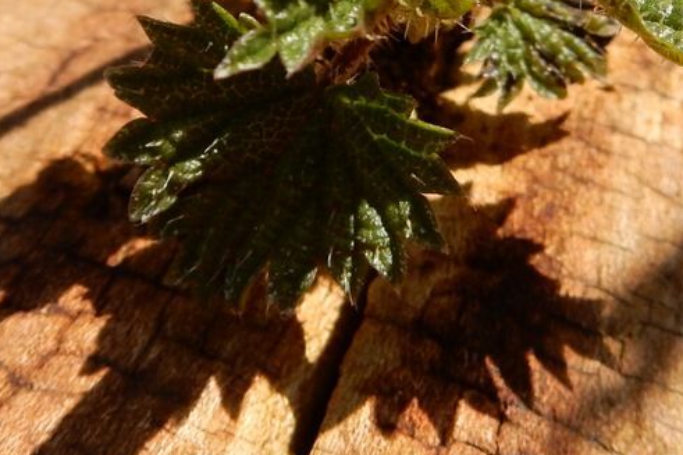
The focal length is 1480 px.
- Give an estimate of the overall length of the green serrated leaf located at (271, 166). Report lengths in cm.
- Maybe 2.8 cm.
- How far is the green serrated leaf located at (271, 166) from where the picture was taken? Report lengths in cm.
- 11.8 cm, roughly.
